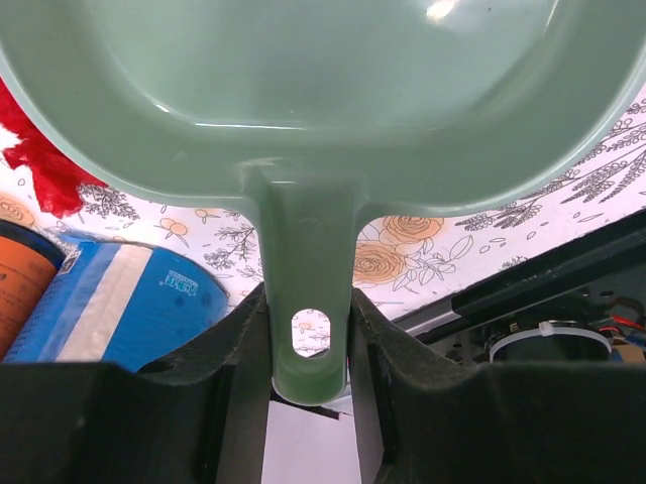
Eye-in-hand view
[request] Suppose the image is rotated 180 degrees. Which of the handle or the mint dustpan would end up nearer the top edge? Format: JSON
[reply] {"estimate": "the handle"}
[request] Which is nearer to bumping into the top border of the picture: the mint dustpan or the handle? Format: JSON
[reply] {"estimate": "the mint dustpan"}
